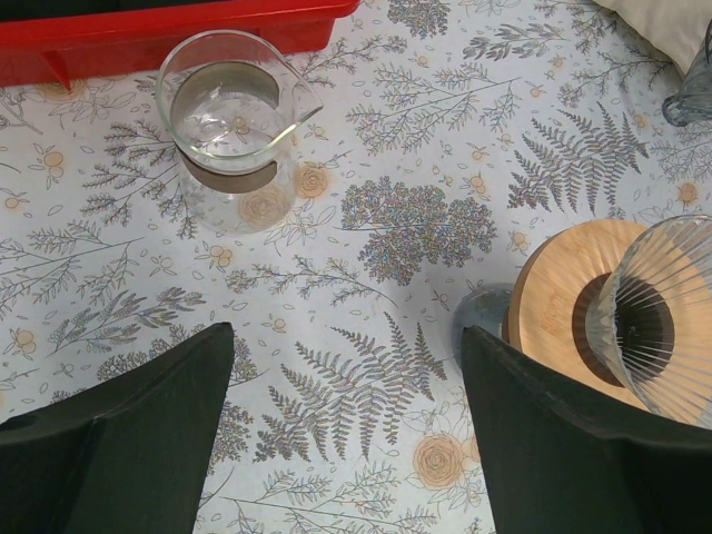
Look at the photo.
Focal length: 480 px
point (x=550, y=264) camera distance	24.8 centimetres.
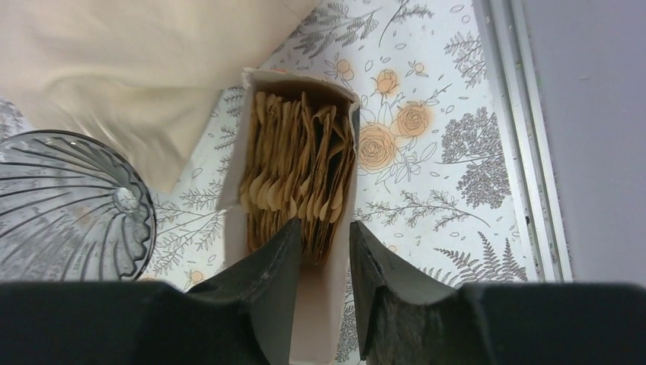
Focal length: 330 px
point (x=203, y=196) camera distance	27.9 centimetres.
